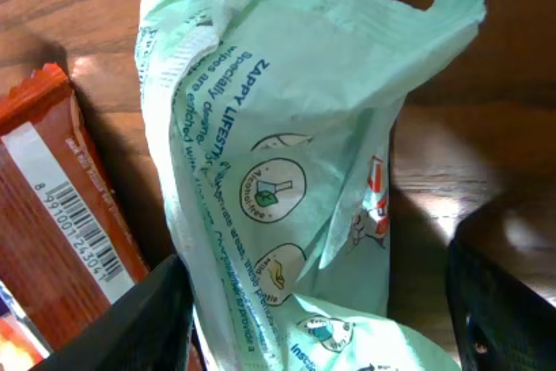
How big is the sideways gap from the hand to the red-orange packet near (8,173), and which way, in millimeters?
The lateral move that lines the hand up with the red-orange packet near (8,173) is 86 mm to the left.

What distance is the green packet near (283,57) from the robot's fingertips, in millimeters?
The gap from the gripper tips to the green packet near (283,57) is around 50 mm.

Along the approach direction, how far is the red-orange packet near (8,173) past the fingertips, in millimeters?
The gripper's remaining advance to be level with the red-orange packet near (8,173) is 36 mm.

